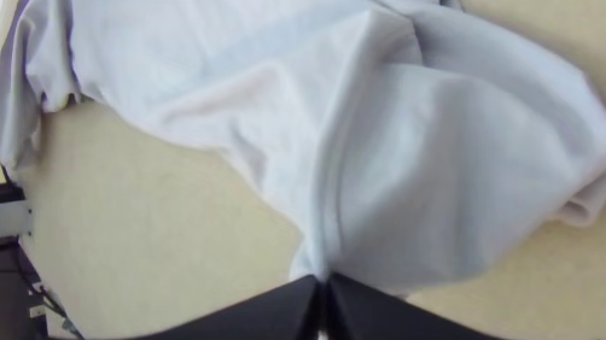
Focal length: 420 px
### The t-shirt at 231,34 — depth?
Maybe 8.5 in.

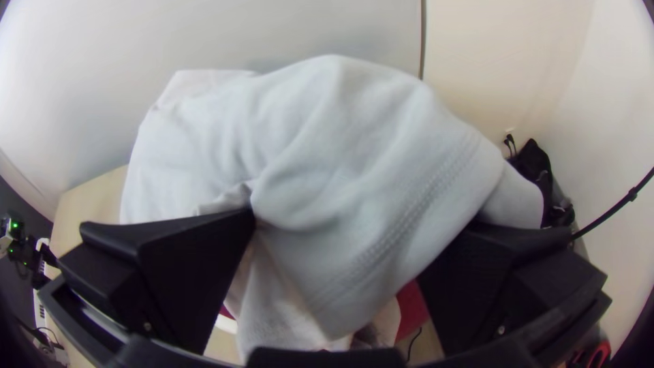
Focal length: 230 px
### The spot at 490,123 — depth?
Maybe 29.2 in.

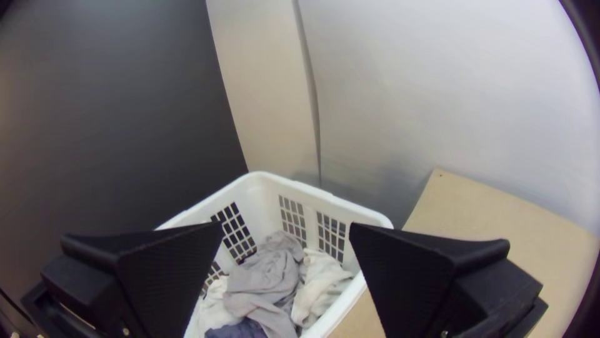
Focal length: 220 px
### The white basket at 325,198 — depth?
Maybe 16.6 in.

